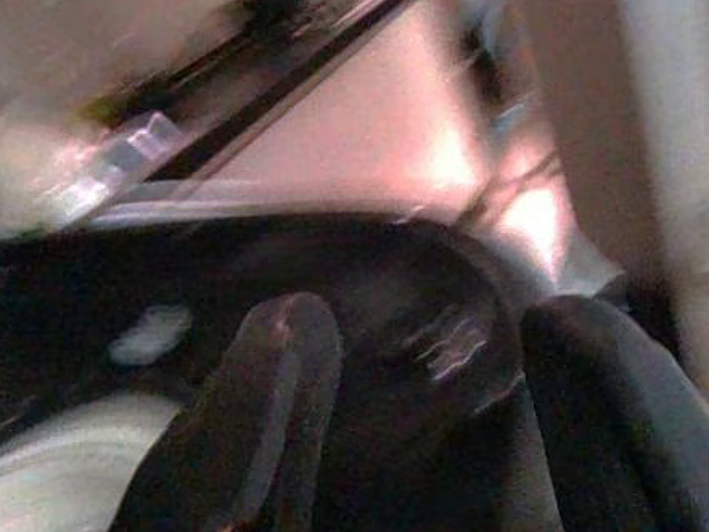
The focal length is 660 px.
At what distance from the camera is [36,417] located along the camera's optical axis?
40.3 centimetres

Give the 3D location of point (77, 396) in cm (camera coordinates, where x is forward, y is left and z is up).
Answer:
(39.9, 16.7, -7.9)

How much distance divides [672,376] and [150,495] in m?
0.06

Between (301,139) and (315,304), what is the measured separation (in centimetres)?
84.4

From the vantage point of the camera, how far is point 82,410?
1.306ft

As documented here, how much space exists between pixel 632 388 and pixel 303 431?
0.04m

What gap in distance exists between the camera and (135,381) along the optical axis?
1.267 feet

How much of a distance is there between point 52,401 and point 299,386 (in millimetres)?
377

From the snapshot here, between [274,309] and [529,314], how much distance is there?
0.04 metres

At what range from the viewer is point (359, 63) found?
3.327ft

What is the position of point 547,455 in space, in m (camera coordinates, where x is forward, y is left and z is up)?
(0.093, -0.028, -0.027)

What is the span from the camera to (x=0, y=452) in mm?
403

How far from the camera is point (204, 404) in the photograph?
72 millimetres

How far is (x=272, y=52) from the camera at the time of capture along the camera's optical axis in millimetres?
988

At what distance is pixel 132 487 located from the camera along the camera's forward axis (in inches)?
2.57

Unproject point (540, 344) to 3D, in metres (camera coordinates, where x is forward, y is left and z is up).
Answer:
(0.096, -0.028, -0.012)

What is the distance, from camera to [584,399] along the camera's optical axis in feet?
0.25

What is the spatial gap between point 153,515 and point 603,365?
5.1 cm
